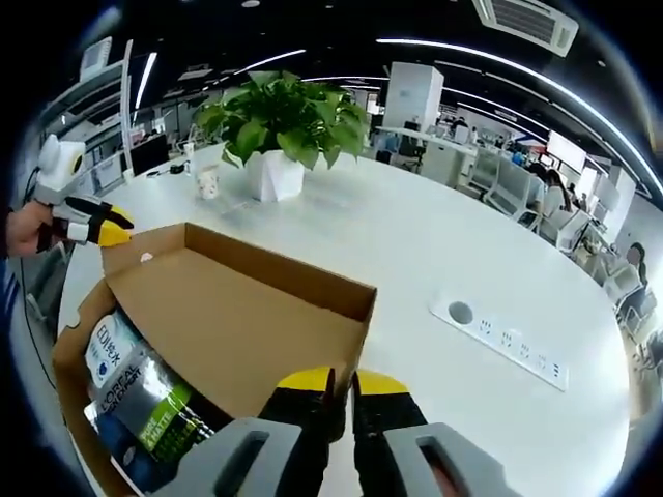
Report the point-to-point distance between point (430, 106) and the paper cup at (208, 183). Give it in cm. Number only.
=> 519
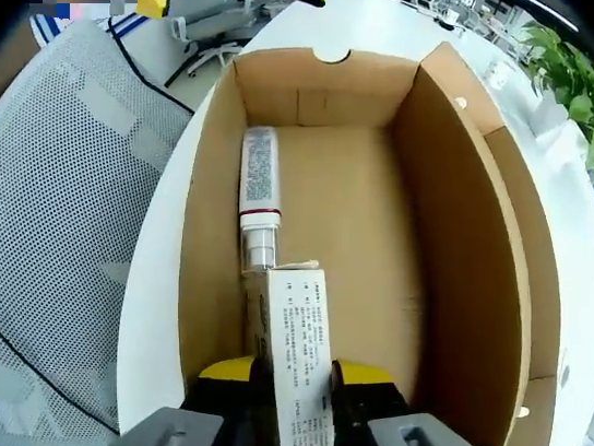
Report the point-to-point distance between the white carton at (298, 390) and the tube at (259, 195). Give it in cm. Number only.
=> 12
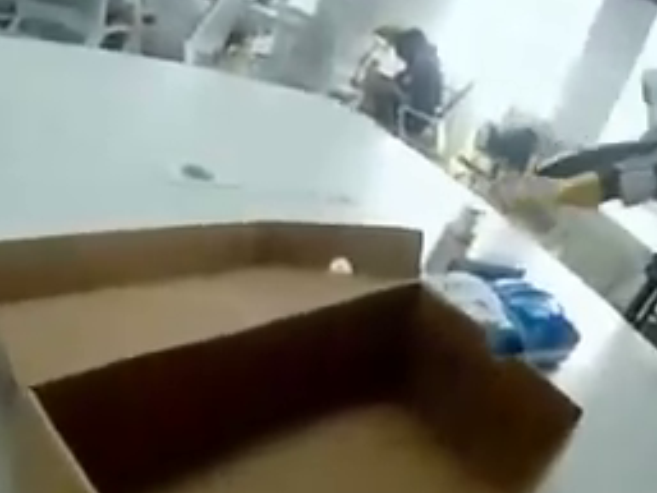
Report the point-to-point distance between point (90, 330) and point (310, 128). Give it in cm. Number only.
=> 81
